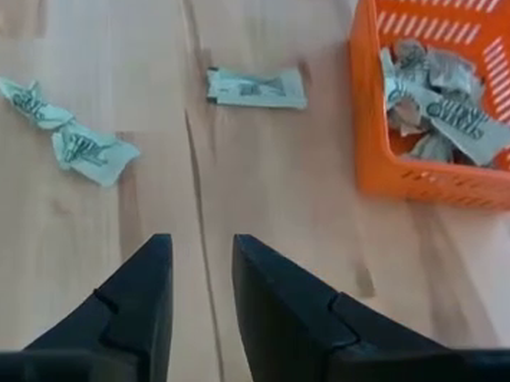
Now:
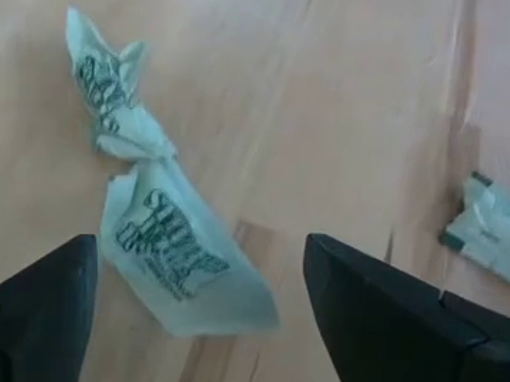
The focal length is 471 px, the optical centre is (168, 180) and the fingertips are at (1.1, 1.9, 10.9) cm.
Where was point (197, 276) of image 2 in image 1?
[103, 152]
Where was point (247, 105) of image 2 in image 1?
[98, 86]
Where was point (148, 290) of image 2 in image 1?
[87, 169]
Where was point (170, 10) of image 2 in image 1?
[41, 59]
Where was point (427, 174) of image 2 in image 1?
[191, 78]
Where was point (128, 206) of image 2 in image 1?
[63, 145]
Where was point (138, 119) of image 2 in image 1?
[51, 109]
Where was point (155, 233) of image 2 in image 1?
[80, 149]
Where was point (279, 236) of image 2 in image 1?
[136, 133]
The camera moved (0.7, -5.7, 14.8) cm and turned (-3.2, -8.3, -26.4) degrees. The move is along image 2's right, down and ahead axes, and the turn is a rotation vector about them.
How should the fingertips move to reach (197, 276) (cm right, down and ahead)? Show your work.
Match in image 1: (103, 152)
Lens distortion: small
Corrected for the turn = (103, 152) rotated by (3.2, 8.3, 26.4) degrees = (194, 116)
Shift in y = 116 - 276 = -160 px
Pixels from centre = 116 - 180 = -64 px
Depth = (focal length · move down - pixels from centre · move ahead) / shift = (471 · (-5.7) - (-64) · 14.8) / (-160) = (-2684.7 - (-947.2)) / (-160) = -1737.5 / (-160) = 10.9 cm
Right of the camera = (x - centre x) · depth / focal length = (197 - 168) · 10.9 / 471 = 0.7 cm
Down from the camera = (y - centre y) · depth / focal length = (276 - 180) · 10.9 / 471 = 2.2 cm
Offset = (right, down, depth) - fingertips = (0.7, 2.2, 10.9) - (1.1, 1.9, 10.9) = (-0.4, 0.3, 0.0) cm
If I closed now, would that point be between the fingertips? yes
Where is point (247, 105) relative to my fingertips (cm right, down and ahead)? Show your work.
Match in image 1: (98, 86)
Lens distortion: small
Corrected for the turn = (98, 86) rotated by (3.2, 8.3, 26.4) degrees = (219, 53)
Shift in y = 53 - 105 = -52 px
Pixels from centre = 53 - 180 = -127 px
Depth = (focal length · move down - pixels from centre · move ahead) / shift = (471 · (-5.7) - (-127) · 14.8) / (-52) = (-2684.7 - (-1879.6)) / (-52) = -805.1 / (-52) = 15.5 cm
Right of the camera = (x - centre x) · depth / focal length = (247 - 168) · 15.5 / 471 = 2.6 cm
Down from the camera = (y - centre y) · depth / focal length = (105 - 180) · 15.5 / 471 = -2.5 cm
Offset = (right, down, depth) - fingertips = (2.6, -2.5, 15.5) - (1.1, 1.9, 10.9) = (1.5, -4.4, 4.6) cm
If I closed now, would that point be between the fingertips? no
